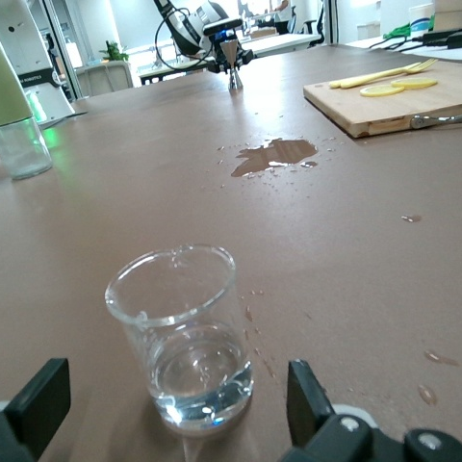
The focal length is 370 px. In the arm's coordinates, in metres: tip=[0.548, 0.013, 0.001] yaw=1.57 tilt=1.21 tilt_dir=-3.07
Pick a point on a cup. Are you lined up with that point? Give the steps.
Cup: at (172, 298)
Where the gripper would land, going straight down: (181, 368)
Error right in the picture ≈ 0.003 m
Error up in the picture ≈ 0.009 m
Picture right, in the arm's axes = (cos(yaw), sin(yaw)) = (cos(1.57), sin(1.57)) = (0.001, 1.000)
Picture up, in the arm's axes = (-sin(yaw), cos(yaw)) = (-1.000, 0.001)
Move = error right · picture right + error up · picture up = 0.003 · (0.001, 1.000) + 0.009 · (-1.000, 0.001) = (-0.009, 0.003) m
Goal = tip + move = (0.548, 0.013) + (-0.009, 0.003) = (0.539, 0.016) m
Distance to move = √((-0.009)² + 0.003²) = 0.009 m
Lined up (within 0.02 m)? 0.009 < 0.02, so yes
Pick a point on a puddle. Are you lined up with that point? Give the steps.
Puddle: at (279, 153)
Where the gripper would land, going straight down: (181, 368)
Error right in the picture ≈ 0.100 m
Error up in the picture ≈ 0.302 m
Picture right, in the arm's axes = (cos(yaw), sin(yaw)) = (cos(1.57), sin(1.57)) = (0.001, 1.000)
Picture up, in the arm's axes = (-sin(yaw), cos(yaw)) = (-1.000, 0.001)
Move = error right · picture right + error up · picture up = 0.100 · (0.001, 1.000) + 0.302 · (-1.000, 0.001) = (-0.302, 0.100) m
Goal = tip + move = (0.548, 0.013) + (-0.302, 0.100) = (0.246, 0.113) m
Distance to move = √((-0.302)² + 0.100²) = 0.318 m
Lined up (within 0.02 m)? 0.318 ≥ 0.02, so no
